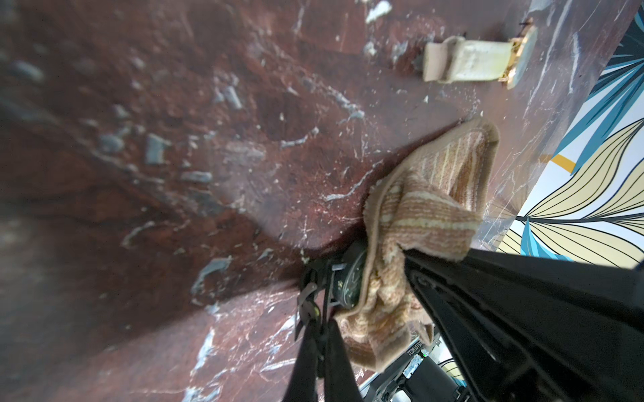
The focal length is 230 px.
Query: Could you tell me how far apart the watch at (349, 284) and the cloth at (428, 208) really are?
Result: around 2.0 in
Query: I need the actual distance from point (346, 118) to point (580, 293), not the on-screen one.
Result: around 3.8 in
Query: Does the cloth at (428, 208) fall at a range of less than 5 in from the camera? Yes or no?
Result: yes
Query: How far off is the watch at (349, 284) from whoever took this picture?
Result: around 4.4 in
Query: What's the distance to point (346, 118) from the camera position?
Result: around 3.5 in
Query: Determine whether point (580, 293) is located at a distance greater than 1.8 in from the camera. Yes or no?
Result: yes
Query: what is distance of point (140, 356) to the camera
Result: around 3.1 in
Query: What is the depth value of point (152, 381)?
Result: around 3.4 in
